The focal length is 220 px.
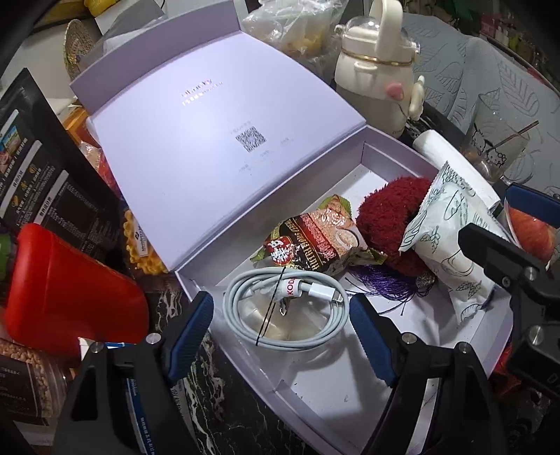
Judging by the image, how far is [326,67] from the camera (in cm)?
25.2

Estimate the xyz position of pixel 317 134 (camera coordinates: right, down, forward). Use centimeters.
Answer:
(3.3, -8.8, 16.9)

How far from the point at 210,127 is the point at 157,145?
0.05m

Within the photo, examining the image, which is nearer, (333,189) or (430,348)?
(430,348)

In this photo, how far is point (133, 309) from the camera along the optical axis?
0.535 feet

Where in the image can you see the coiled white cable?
(287, 312)

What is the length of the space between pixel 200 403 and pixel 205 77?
31.5cm

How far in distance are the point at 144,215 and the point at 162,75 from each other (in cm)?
16.4

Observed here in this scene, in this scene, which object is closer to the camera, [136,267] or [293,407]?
[293,407]

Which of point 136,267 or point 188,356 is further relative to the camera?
point 136,267

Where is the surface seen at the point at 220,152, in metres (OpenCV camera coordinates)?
(-0.046, -0.066, 0.156)

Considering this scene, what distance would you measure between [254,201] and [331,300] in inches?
3.45

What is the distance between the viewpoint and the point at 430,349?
6.3 cm

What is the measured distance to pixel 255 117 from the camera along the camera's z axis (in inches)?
6.47

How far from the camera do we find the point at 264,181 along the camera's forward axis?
15.8 centimetres

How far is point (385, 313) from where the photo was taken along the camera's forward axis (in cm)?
15.4

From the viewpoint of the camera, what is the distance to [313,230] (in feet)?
0.49

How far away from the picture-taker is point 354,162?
0.21 m
